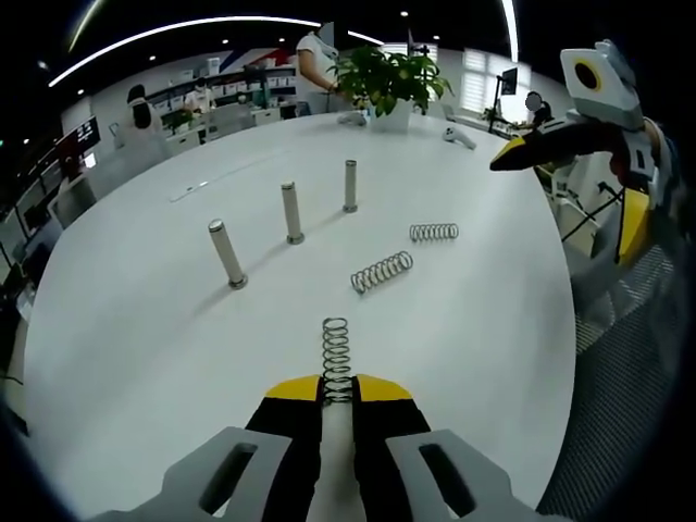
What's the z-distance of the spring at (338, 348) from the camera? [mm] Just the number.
138
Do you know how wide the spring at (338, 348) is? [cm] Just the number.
1.6
